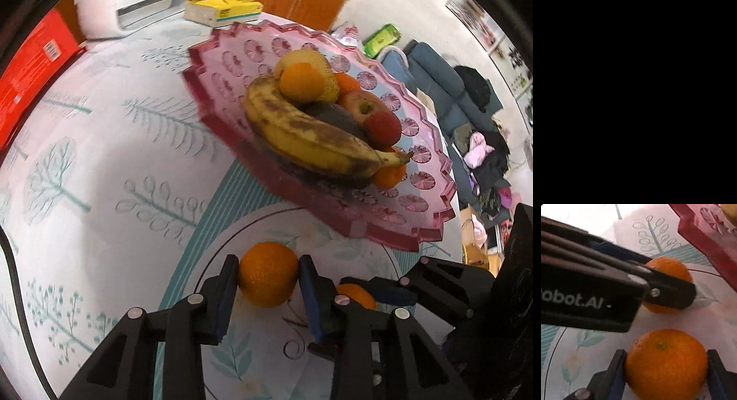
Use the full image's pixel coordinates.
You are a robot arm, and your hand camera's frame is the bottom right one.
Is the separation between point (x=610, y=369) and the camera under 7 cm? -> Nope.
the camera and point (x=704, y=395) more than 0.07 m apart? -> Yep.
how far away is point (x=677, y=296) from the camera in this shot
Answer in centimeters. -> 12.3 cm.
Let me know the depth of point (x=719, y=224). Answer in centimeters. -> 13.2 cm.
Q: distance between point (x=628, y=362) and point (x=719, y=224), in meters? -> 0.111 m.
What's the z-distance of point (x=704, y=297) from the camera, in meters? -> 0.153 m.
